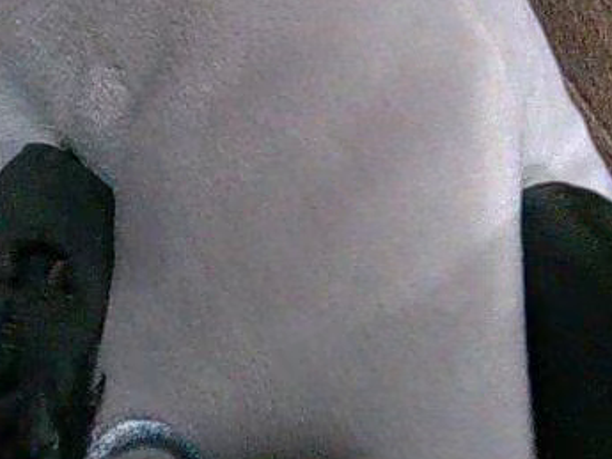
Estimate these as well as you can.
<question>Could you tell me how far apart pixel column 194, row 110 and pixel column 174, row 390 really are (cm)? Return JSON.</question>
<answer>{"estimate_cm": 3.3}</answer>
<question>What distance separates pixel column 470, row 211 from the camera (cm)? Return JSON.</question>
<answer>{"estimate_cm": 7.8}</answer>
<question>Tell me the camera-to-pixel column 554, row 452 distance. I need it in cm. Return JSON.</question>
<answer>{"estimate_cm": 7.9}</answer>
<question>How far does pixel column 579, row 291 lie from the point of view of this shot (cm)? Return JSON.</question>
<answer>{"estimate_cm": 7.9}</answer>
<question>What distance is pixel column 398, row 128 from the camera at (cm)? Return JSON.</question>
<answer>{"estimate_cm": 7.9}</answer>
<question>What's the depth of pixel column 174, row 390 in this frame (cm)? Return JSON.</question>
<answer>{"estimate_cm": 8.5}</answer>
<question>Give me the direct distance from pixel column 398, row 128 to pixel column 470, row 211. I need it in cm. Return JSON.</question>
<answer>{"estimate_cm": 1.2}</answer>
